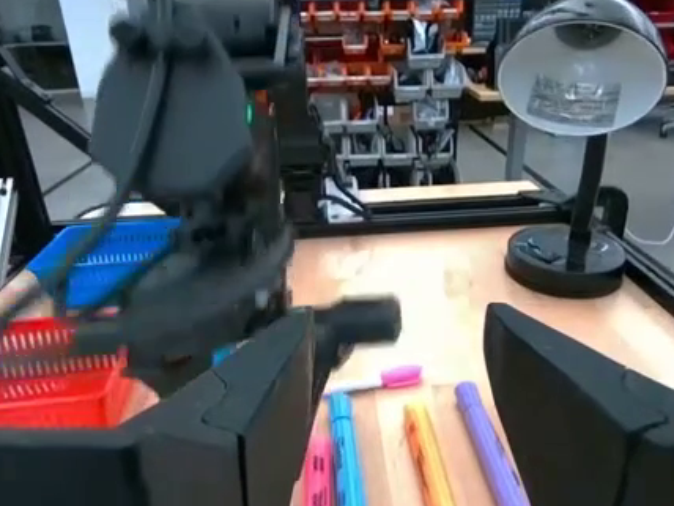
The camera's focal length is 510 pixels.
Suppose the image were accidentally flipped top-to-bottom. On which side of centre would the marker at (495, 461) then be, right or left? Right.
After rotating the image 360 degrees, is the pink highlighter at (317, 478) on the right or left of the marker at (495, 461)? Left.
